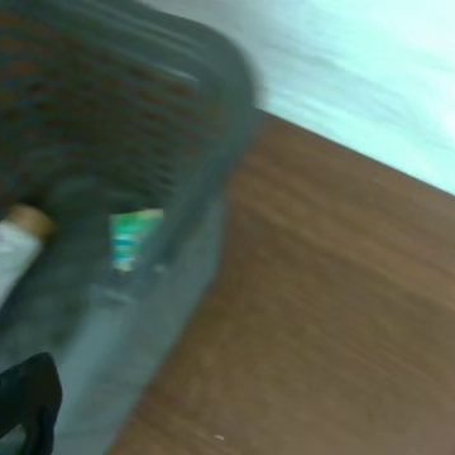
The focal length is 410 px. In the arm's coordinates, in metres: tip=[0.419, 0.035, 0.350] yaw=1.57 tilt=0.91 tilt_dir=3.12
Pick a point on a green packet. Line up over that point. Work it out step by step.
Green packet: pixel (125, 221)
Going straight down, the gripper lands at: (255, 417)
Gap right in the image ≈ -0.148 m
Gap up in the image ≈ 0.195 m
Image right, in the arm's axes = (cos(yaw), sin(yaw)) = (cos(1.57), sin(1.57)) = (0.001, 1.000)
Image up, in the arm's axes = (-sin(yaw), cos(yaw)) = (-1.000, 0.001)
Move = gap right × image right + gap up × image up = -0.148 × (0.001, 1.000) + 0.195 × (-1.000, 0.001) = (-0.195, -0.148) m
Target = tip + move = (0.419, 0.035) + (-0.195, -0.148) = (0.224, -0.113) m
Distance to move = √((-0.195)² + (-0.148)²) = 0.245 m
Lined up already (within 0.02 m)? 0.245 ≥ 0.02, so no
